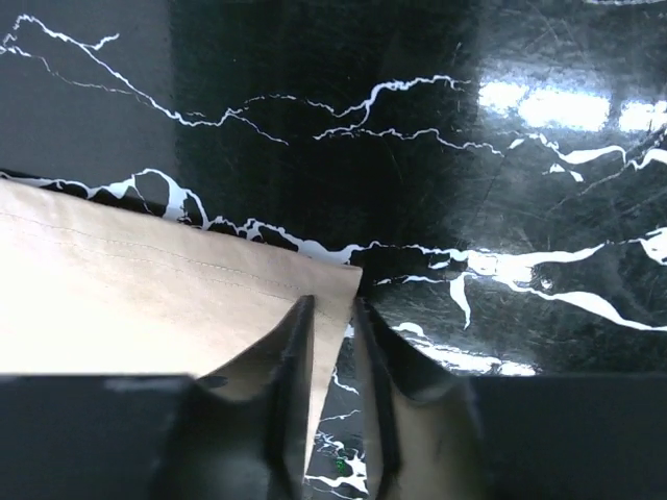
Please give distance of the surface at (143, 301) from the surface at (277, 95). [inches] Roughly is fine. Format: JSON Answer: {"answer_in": 4}
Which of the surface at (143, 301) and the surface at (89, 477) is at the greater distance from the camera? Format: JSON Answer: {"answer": "surface at (143, 301)"}
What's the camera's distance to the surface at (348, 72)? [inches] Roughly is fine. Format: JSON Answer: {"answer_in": 4}
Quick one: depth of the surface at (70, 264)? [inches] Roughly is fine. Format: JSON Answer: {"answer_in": 6}
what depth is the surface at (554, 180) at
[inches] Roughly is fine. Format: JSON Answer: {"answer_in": 5}
